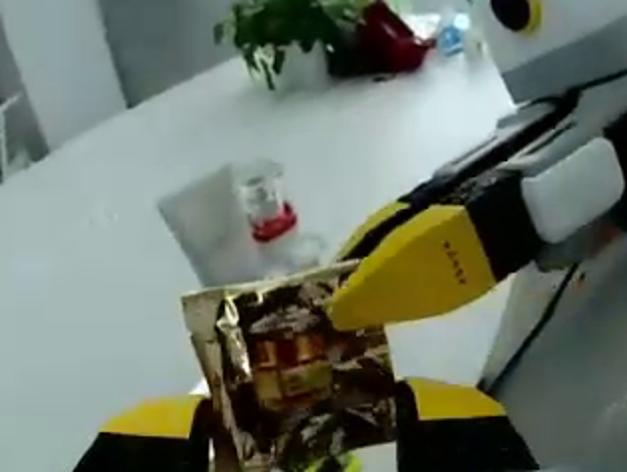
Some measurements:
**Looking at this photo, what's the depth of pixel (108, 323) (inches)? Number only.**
17

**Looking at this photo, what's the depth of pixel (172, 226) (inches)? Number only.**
10

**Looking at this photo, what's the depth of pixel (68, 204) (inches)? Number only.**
29

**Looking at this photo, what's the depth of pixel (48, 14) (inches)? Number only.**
85

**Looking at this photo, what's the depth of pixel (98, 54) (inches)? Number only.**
102

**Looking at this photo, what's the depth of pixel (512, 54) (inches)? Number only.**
6

